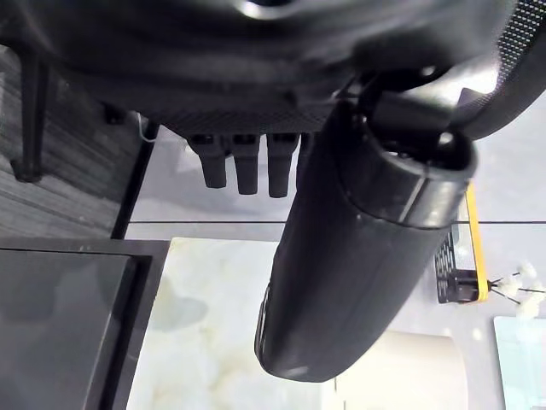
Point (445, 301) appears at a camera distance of 59.6 centimeters.
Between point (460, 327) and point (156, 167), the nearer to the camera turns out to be point (460, 327).
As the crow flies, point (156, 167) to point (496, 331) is 110.6 centimeters.
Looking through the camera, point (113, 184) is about 86.7 centimeters away.
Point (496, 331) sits 56.9 centimeters from the camera.
